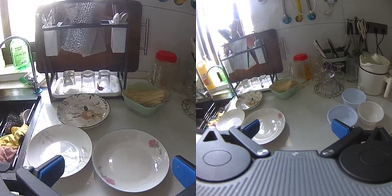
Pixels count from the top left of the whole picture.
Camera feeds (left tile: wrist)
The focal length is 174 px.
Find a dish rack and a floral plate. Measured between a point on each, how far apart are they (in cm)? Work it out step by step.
Dish rack: pixel (84, 64), depth: about 65.4 cm
Floral plate: pixel (83, 110), depth: about 60.9 cm
Gap in the image plane: about 18.5 cm
Depth gap = 65.4 - 60.9 = 4.5 cm
Straight-line distance = sqrt(gap in the image plane^2 + depth gap^2) = sqrt(18.5^2 + 4.5^2) = 19.0 cm
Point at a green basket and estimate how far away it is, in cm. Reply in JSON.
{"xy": [143, 101], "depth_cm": 59.5}
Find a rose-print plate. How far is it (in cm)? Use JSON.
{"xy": [130, 159], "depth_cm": 47.3}
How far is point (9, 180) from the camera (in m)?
0.08
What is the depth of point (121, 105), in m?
0.66
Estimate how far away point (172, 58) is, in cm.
65.9
